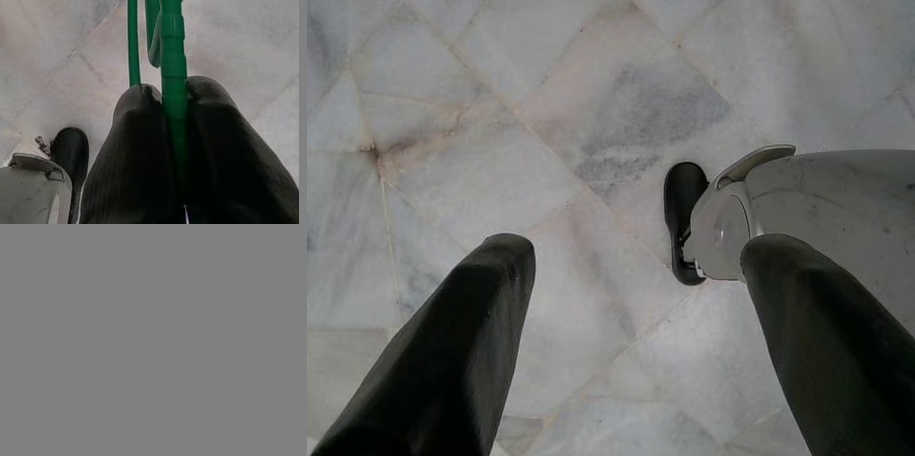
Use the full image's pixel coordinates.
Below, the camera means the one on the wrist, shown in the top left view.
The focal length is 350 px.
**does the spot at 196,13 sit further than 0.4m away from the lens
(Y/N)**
Y

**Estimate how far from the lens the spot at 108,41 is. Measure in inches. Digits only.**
25

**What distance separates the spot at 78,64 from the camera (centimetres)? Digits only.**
65

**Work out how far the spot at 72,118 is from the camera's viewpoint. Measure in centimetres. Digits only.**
66

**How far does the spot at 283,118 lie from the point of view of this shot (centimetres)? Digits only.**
68

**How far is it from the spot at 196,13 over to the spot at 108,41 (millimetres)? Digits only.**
173

